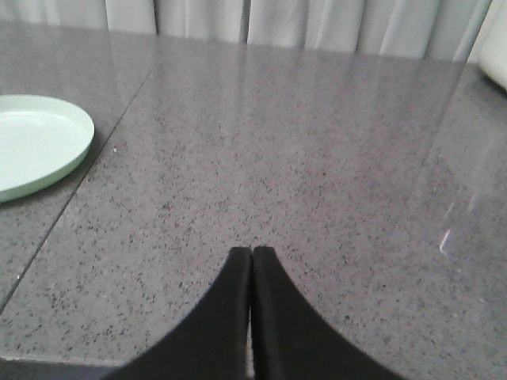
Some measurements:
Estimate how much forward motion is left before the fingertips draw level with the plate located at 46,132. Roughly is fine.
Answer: About 0.32 m.
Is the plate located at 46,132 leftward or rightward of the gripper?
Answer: Left.
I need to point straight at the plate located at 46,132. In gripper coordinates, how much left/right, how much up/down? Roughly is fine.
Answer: Left by 0.22 m, then down by 0.04 m.
